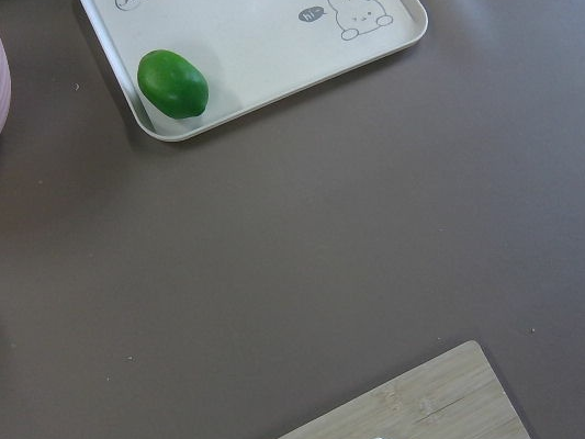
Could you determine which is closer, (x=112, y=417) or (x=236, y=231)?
(x=112, y=417)

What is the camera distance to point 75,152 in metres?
0.434

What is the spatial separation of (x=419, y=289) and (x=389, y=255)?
0.121ft

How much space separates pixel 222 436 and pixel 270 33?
1.126 ft

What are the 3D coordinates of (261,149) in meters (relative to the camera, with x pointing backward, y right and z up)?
(-0.445, -0.027, 0.061)

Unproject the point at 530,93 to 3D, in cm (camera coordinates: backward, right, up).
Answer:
(-47.7, 22.5, 11.9)

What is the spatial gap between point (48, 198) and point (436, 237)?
0.324m

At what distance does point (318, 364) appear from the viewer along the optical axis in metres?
0.396

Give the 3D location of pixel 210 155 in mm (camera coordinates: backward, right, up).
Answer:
(-441, -71, 56)

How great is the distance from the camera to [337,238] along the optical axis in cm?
42.8

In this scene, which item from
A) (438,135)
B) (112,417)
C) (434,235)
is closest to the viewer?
(112,417)

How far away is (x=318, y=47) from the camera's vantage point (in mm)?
467

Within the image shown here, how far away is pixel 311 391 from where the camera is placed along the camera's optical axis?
0.390 meters

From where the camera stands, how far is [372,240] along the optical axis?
429 millimetres

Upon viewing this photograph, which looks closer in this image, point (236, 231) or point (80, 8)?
point (236, 231)

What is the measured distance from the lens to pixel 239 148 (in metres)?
0.444

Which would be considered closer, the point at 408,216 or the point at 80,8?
the point at 408,216

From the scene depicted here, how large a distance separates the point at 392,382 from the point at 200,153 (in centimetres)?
24.3

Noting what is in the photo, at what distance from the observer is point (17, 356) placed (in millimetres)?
386

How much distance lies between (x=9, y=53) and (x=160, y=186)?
0.188m

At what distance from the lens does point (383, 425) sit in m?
0.372

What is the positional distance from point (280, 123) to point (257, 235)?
104 millimetres

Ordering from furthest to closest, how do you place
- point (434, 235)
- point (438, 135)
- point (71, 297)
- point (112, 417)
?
point (438, 135) > point (434, 235) > point (71, 297) > point (112, 417)
